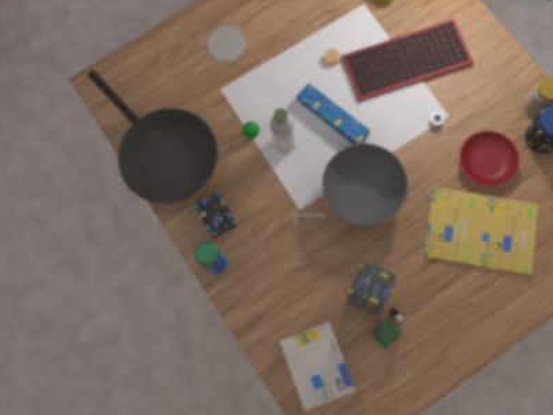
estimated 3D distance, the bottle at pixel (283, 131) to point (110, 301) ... 1.1 m
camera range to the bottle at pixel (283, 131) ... 1.4 m
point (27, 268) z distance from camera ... 2.2 m
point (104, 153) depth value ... 2.3 m
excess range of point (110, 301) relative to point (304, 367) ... 0.8 m
